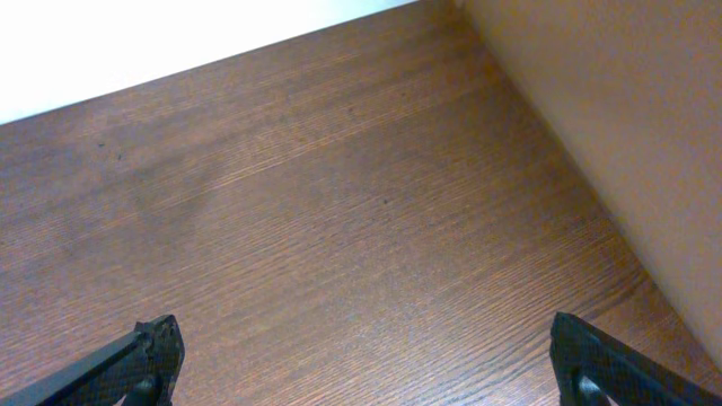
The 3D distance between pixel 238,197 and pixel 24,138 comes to 218 millimeters.
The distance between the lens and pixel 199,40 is 370 millimeters.
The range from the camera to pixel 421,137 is 393 millimeters.
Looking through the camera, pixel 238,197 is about 351 millimeters away.
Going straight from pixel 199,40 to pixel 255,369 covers 320 millimeters.
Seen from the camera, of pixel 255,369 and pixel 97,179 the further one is pixel 97,179.
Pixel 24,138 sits 352 millimeters from the camera.
